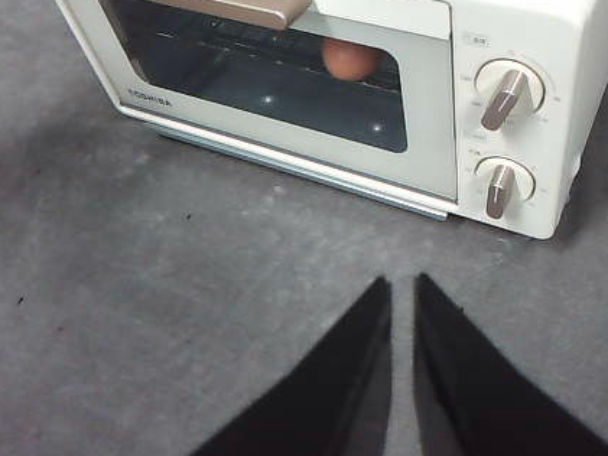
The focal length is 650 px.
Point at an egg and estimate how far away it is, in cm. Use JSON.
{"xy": [350, 61], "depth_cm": 40.6}
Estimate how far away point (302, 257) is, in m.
0.455
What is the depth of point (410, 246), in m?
0.454
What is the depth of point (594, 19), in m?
0.310
